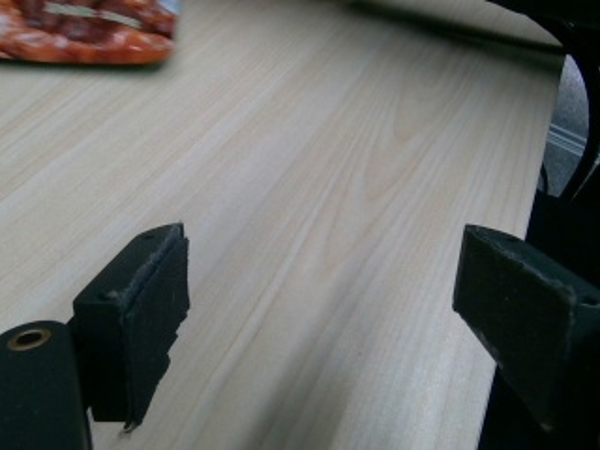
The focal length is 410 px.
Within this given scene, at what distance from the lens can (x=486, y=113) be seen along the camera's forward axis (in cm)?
22.7

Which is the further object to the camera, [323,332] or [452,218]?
[452,218]

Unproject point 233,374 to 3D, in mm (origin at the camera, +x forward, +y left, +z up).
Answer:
(130, 22, -48)

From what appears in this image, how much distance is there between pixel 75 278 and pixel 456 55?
9.58 inches

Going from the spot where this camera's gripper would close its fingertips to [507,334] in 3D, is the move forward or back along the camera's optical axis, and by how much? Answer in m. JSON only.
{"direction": "back", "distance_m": 0.033}

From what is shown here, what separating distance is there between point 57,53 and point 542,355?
0.731 ft

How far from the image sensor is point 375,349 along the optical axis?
143mm

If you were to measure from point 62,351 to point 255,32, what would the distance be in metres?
0.22

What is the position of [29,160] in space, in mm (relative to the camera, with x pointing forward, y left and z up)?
(160, 110, 26)

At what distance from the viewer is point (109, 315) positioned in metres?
0.06

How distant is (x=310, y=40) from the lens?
23.6cm

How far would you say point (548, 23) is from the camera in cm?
27.5

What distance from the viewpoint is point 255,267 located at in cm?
15.2

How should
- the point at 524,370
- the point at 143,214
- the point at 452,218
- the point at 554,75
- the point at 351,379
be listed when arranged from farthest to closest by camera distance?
the point at 554,75
the point at 452,218
the point at 143,214
the point at 351,379
the point at 524,370

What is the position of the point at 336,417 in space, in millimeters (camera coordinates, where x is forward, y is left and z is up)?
(128, -11, -61)

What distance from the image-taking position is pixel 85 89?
7.33 inches

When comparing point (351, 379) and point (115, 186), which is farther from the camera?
point (115, 186)

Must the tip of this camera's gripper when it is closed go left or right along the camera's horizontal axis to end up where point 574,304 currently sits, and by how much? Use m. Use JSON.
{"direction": "right", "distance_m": 0.037}

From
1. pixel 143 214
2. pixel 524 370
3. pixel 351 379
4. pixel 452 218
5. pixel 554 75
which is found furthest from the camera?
pixel 554 75

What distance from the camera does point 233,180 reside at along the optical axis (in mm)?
172

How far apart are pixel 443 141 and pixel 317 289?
109 mm

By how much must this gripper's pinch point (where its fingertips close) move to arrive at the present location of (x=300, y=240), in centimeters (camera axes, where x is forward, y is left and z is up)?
(4.9, 0.6, 0.0)

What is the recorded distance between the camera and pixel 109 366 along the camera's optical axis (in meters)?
0.07

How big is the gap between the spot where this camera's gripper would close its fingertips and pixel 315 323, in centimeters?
4.2

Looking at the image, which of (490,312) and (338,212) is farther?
(338,212)

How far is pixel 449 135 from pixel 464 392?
127 millimetres

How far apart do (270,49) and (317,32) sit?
0.04 metres
